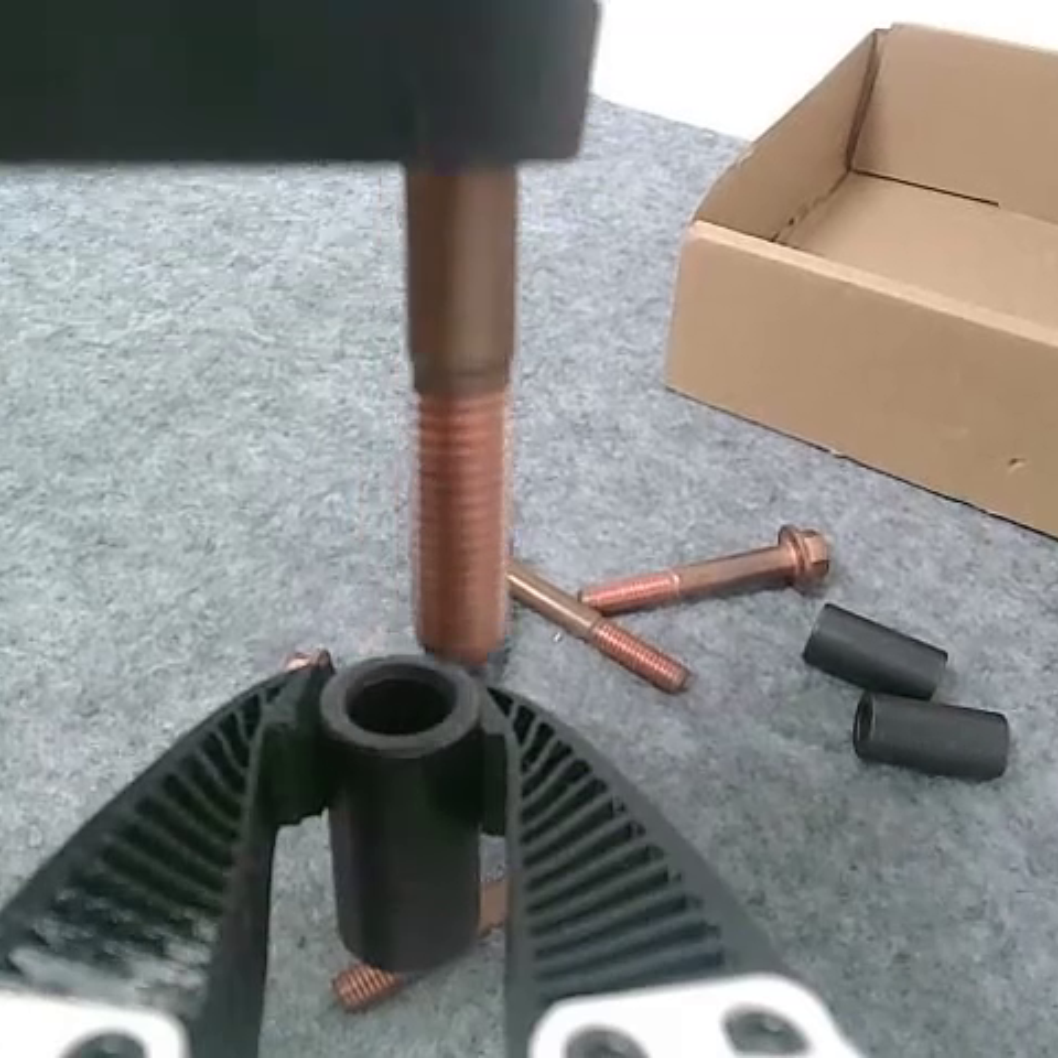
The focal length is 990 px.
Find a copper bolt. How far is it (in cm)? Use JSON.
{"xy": [799, 563], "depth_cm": 29.8}
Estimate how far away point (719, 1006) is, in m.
0.074
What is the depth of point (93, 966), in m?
0.080
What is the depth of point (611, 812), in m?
0.103
